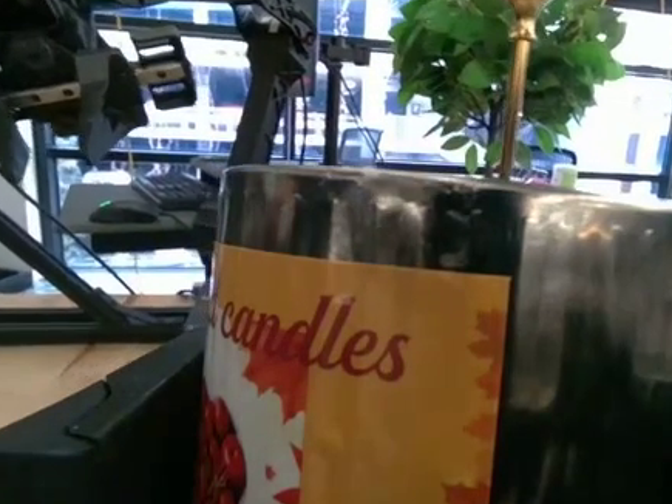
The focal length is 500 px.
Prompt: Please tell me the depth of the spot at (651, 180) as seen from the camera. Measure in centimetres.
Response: ~367.6 centimetres

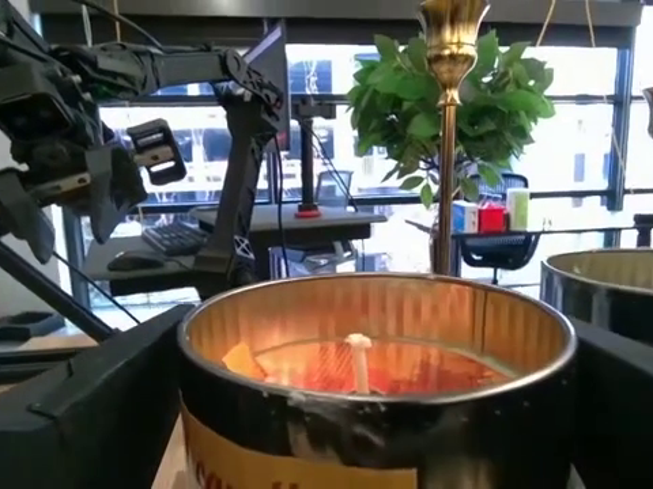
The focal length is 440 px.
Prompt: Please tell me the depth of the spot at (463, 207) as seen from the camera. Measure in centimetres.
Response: ~229.5 centimetres

